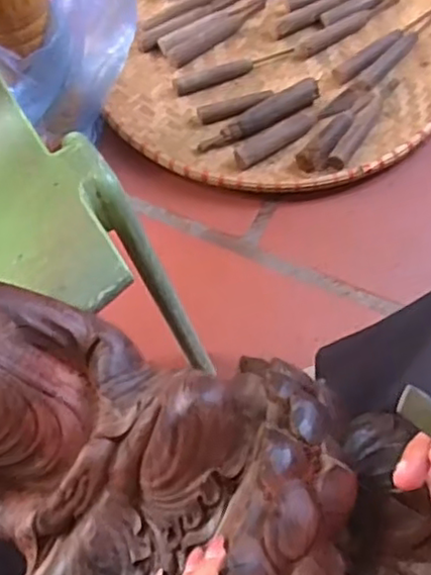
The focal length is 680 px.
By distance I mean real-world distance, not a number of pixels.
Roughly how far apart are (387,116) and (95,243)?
0.48 m

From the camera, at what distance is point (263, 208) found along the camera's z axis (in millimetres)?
794

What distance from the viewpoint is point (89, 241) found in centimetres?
49.2

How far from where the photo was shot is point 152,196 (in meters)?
0.82

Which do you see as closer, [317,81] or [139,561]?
[139,561]

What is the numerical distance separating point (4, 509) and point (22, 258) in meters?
0.17

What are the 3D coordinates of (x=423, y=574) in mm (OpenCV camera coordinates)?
(101, 139, 342)

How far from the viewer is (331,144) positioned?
2.600 feet

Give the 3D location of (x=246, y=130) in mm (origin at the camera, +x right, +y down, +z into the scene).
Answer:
(37, -188, 810)

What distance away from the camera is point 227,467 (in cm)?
35.3

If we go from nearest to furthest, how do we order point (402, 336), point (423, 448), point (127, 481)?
point (423, 448) → point (127, 481) → point (402, 336)

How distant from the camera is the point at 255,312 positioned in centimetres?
73.8

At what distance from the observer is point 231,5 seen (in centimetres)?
91.3

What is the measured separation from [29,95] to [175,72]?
0.23 metres

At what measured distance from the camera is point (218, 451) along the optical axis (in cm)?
35.3

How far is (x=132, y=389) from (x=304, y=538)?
13.1 cm

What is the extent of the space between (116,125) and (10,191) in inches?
12.77

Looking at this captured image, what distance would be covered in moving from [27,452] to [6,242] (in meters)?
0.17

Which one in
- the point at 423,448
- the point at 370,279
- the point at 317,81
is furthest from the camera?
the point at 317,81

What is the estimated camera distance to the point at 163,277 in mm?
590

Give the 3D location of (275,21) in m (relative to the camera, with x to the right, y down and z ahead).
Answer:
(0.079, -0.355, 0.895)

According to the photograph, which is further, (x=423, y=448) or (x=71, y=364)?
(x=71, y=364)
